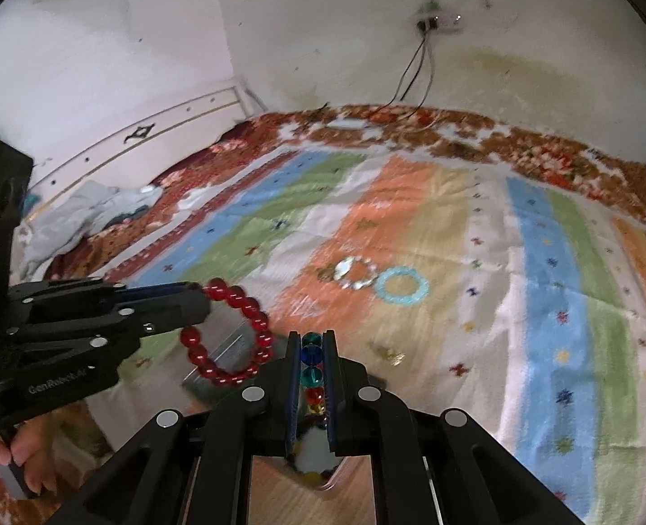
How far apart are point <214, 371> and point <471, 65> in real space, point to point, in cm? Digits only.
112.7

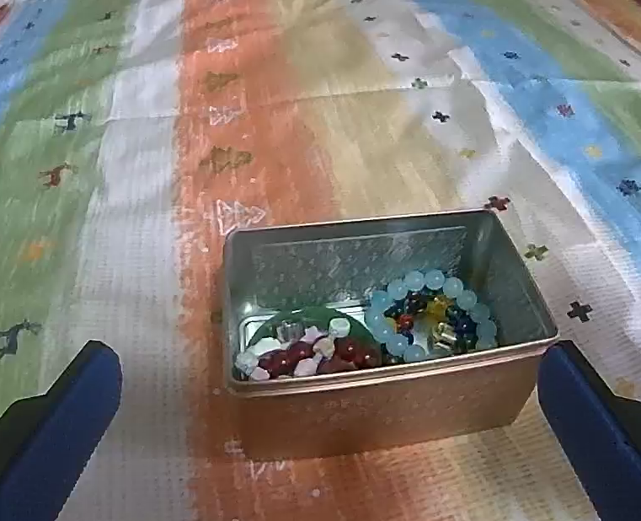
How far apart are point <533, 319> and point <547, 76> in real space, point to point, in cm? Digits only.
39.8

